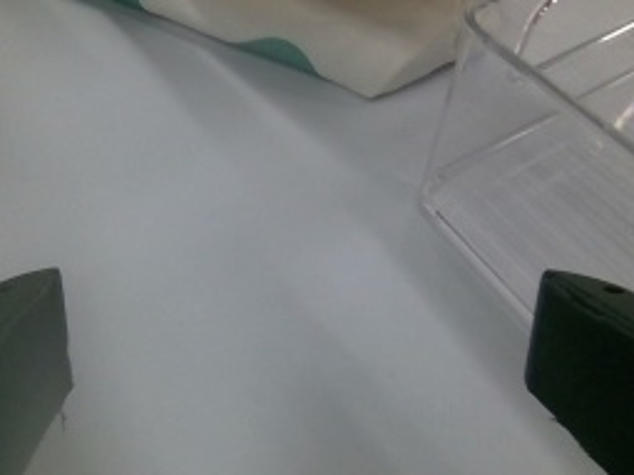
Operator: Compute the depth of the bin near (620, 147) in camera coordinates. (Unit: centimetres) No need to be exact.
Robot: approx. 23 cm
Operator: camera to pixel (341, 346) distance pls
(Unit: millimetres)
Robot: approx. 178 mm
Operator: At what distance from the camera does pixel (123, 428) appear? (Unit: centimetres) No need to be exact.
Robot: approx. 16 cm
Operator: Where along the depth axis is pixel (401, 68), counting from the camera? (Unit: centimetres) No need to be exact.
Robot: approx. 24 cm
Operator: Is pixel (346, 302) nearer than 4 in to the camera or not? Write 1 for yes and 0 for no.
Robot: 0
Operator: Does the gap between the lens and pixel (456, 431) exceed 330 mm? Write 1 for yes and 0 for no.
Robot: 0
